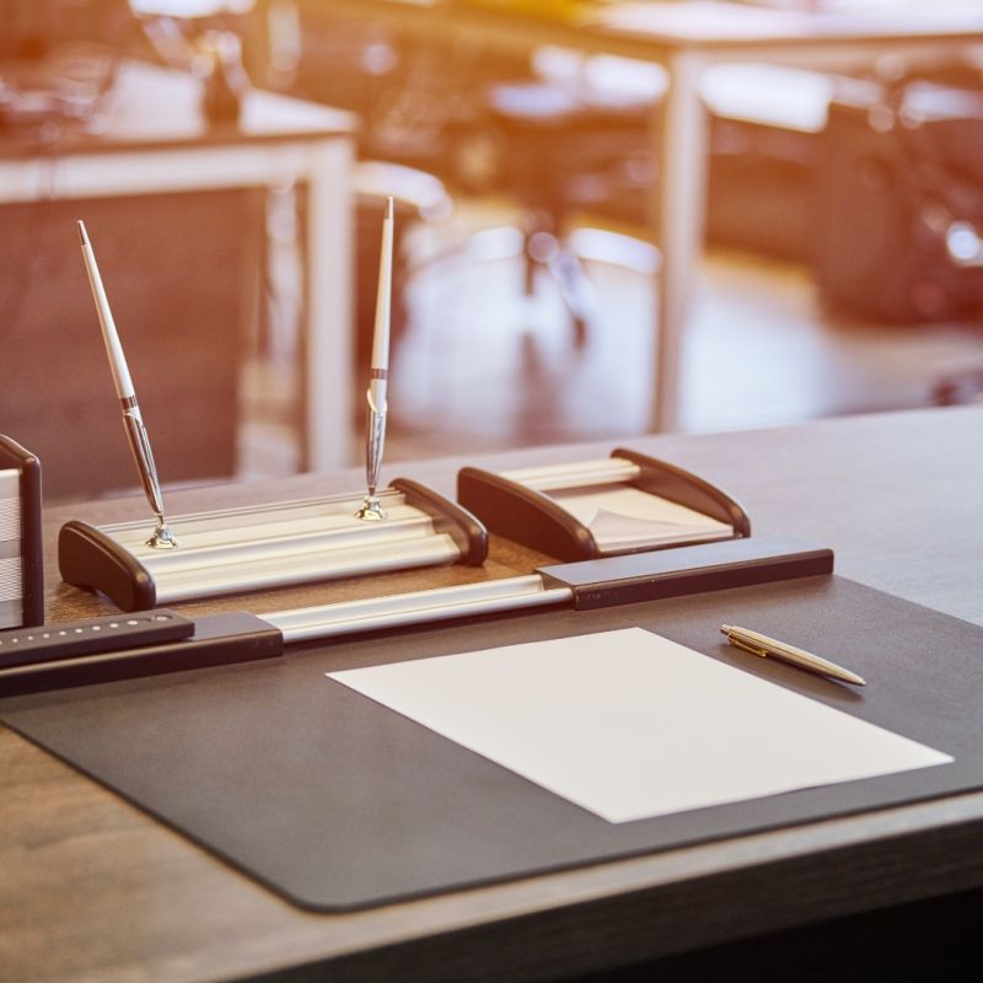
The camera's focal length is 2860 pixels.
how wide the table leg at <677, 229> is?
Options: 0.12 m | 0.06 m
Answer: 0.06 m
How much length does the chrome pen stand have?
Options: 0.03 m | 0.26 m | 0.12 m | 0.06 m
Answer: 0.26 m
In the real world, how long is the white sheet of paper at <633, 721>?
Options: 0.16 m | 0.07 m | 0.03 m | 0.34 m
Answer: 0.34 m
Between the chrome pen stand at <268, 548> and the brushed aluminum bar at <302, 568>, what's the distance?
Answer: 0.03 m
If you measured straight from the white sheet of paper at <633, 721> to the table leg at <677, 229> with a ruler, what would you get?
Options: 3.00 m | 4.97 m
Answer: 3.00 m
